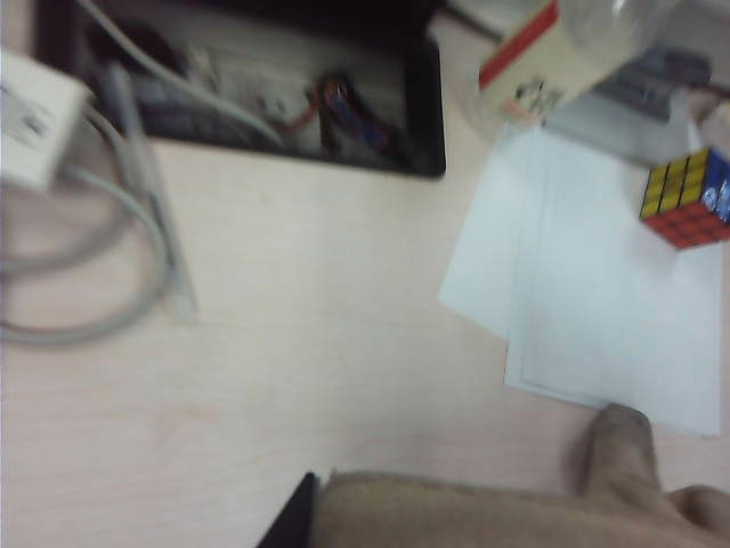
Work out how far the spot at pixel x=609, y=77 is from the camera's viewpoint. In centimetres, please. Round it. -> around 47 cm
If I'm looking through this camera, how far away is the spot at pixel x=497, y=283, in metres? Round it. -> around 0.40 m
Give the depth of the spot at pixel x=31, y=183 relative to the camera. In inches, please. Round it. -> around 10 in
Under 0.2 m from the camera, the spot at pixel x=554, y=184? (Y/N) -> N
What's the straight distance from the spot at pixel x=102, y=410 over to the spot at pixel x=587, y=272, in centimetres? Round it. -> around 37 cm
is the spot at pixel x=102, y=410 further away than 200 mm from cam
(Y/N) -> Y
